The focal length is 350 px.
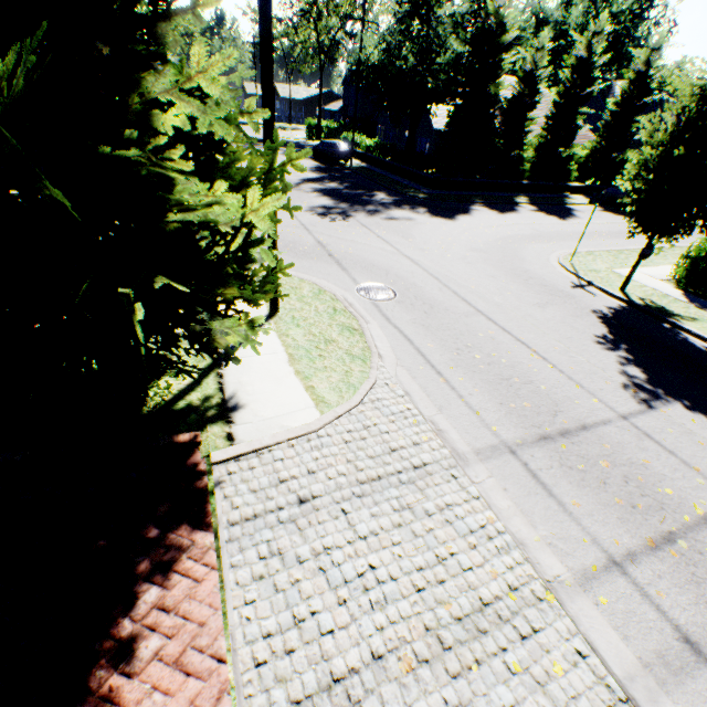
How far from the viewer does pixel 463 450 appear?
5.45 m

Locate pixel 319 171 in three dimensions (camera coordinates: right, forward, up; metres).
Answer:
(-2.52, 26.47, 13.61)

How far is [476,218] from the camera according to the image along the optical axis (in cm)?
1884

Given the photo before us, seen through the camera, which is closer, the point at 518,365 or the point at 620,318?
the point at 518,365

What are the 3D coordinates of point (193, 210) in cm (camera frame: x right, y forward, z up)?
(-152, 338, 137)

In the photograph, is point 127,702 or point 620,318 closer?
point 127,702

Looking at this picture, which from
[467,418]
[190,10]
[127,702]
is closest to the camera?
[127,702]

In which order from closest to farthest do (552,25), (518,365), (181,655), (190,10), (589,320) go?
1. (181,655)
2. (190,10)
3. (518,365)
4. (589,320)
5. (552,25)

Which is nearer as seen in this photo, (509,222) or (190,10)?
(190,10)

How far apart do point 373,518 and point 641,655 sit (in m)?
2.90

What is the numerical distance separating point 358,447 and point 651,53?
39283 mm

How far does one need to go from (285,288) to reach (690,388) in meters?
9.48

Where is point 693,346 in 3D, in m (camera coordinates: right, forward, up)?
(8.84, 9.20, 0.19)

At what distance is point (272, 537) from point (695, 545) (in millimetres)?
5368

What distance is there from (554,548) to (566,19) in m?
98.7

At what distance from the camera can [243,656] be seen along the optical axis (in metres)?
3.22

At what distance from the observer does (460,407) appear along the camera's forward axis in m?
6.29

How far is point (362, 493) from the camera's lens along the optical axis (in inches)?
183

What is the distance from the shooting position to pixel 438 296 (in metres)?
10.1

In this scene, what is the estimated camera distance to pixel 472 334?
8500 millimetres

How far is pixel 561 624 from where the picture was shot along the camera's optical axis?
365cm

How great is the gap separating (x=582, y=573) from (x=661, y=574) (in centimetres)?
99

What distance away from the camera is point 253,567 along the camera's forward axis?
3.83 metres
